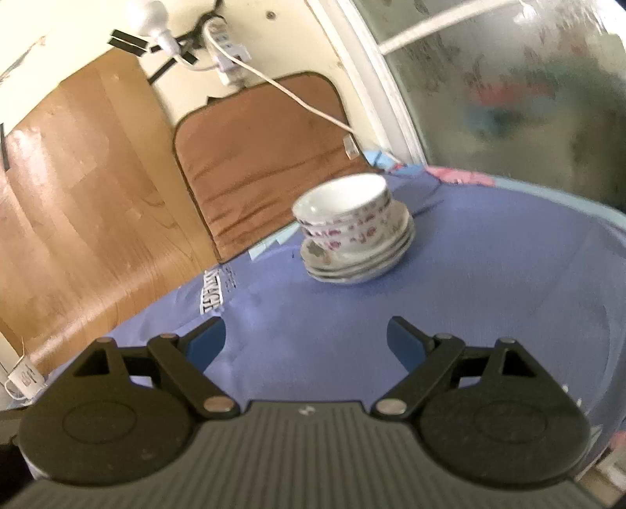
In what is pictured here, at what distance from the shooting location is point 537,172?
0.366m

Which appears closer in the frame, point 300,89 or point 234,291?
point 234,291

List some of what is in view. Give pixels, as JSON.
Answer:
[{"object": "white cable", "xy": [297, 100]}]

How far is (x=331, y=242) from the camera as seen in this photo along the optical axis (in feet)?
0.807

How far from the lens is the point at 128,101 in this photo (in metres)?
0.458

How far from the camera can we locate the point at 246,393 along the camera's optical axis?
0.205 meters

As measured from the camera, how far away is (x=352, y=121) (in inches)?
24.64

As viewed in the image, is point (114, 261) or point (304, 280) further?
point (114, 261)

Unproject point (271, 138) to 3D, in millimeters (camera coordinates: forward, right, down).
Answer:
(561, -63, -230)

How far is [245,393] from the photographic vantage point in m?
0.206

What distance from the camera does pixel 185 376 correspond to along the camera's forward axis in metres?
0.067

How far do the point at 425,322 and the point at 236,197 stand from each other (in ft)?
1.547

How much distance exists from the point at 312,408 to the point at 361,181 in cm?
25.3

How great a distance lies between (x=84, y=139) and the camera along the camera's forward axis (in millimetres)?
447

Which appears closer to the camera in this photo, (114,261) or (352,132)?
(114,261)

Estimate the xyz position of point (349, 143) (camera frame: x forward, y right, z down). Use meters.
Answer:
(0.620, 0.106, -0.241)

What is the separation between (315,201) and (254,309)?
131 millimetres

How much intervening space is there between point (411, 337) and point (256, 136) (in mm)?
539
